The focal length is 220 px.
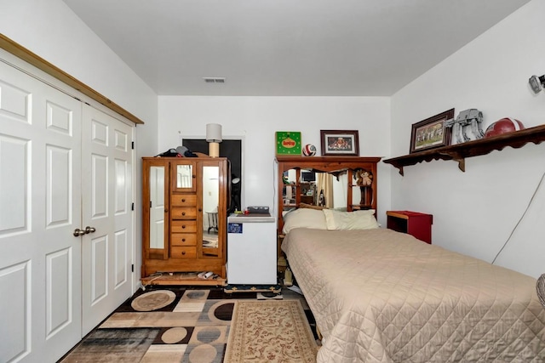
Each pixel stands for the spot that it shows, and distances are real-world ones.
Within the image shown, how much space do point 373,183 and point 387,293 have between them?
7.48ft

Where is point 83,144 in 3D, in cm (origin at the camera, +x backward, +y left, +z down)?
(-186, 157, -31)

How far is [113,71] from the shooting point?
7.41 feet

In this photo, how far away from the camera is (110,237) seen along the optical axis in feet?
7.24

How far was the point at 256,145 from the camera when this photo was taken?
132 inches

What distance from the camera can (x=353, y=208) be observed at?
3264 millimetres

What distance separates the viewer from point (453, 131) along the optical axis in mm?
2268

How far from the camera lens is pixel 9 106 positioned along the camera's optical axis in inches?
51.4

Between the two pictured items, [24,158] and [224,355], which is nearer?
[24,158]

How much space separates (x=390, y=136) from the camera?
3.44 metres

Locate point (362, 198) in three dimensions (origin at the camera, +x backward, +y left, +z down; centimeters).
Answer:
(-332, -133, 25)

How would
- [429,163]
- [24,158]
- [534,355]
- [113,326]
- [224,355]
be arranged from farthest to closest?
[429,163] → [113,326] → [224,355] → [24,158] → [534,355]

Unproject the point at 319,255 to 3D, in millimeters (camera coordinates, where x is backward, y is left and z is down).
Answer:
(-1808, -382, 599)

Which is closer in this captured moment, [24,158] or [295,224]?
[24,158]

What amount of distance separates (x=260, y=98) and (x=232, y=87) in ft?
1.54

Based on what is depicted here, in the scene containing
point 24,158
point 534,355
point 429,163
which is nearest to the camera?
point 534,355

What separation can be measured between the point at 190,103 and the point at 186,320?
110 inches

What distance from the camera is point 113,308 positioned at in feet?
7.35

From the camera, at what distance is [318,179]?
10.8 feet

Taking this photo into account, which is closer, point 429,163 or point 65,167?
point 65,167

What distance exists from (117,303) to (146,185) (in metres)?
1.29

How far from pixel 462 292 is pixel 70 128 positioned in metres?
2.82

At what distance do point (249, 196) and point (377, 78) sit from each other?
2.34 m
